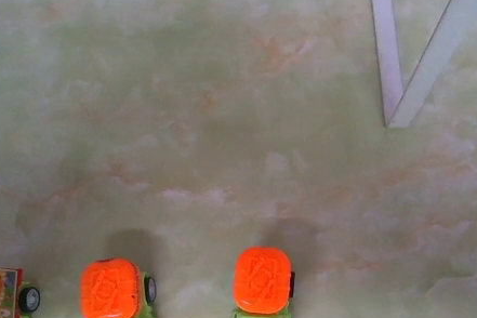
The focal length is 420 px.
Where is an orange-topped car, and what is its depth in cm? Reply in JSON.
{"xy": [118, 293], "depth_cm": 18.7}
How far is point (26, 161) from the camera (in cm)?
24.1
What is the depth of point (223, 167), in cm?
23.7
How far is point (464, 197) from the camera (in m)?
0.229
